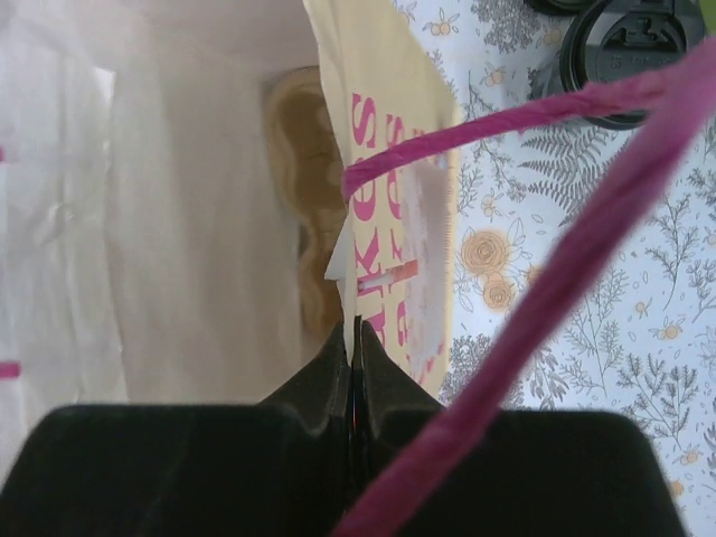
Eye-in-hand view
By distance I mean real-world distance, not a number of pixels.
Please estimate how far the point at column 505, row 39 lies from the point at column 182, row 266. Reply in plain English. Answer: roughly 32.2 centimetres
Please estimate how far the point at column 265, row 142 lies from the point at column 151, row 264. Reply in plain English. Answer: Just about 11.2 centimetres.
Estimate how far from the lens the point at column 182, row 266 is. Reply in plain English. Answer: Depth: 29.3 centimetres.
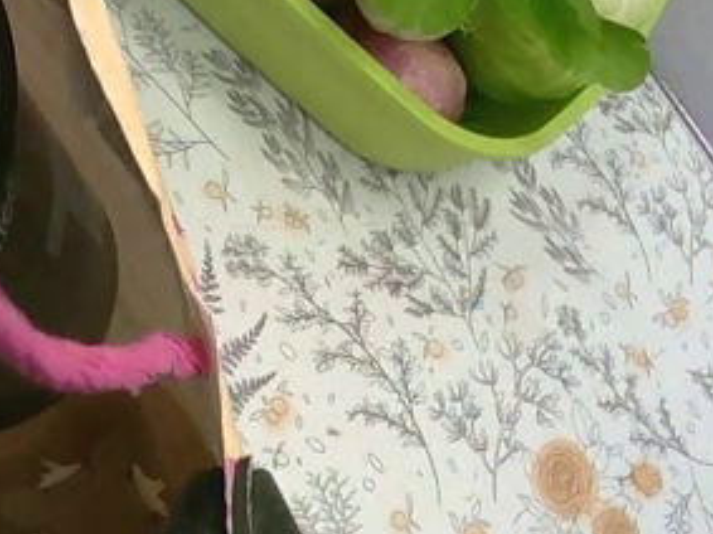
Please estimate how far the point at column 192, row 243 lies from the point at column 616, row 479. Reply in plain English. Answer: roughly 25.7 centimetres
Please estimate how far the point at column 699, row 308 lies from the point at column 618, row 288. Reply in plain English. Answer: Just about 6.1 centimetres.
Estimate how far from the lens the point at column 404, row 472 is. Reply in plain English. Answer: Depth: 47.0 centimetres.
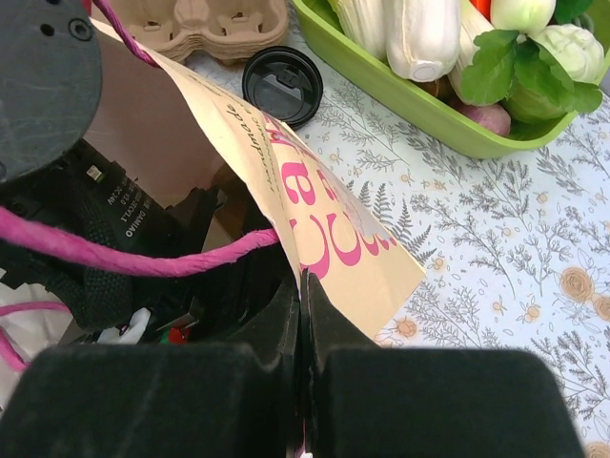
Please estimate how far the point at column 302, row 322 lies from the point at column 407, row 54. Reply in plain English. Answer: roughly 33.2 centimetres
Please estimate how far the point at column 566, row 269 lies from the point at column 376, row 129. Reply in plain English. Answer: Just about 27.8 centimetres.
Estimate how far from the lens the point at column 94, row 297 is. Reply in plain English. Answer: Depth: 13.9 centimetres.
